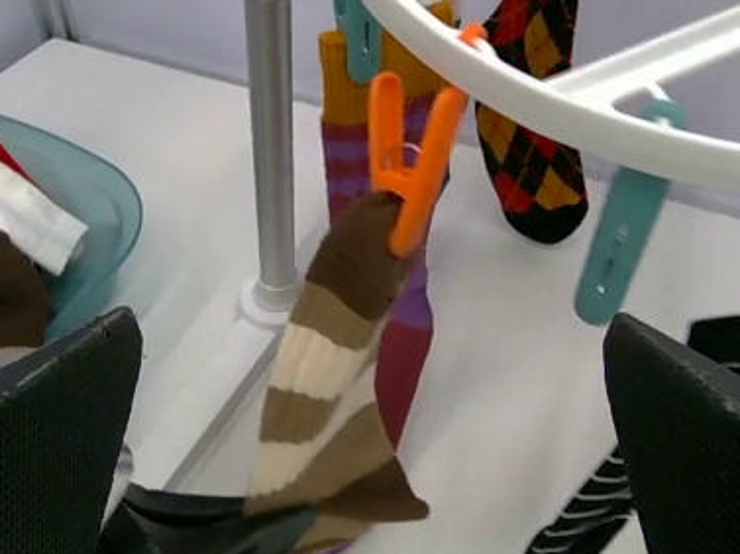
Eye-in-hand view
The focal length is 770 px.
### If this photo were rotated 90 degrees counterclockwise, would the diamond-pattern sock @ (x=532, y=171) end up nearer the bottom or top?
top

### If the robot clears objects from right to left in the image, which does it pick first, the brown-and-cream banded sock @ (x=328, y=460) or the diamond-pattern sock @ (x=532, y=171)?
the diamond-pattern sock

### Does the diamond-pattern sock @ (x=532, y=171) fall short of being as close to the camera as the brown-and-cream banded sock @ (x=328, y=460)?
yes

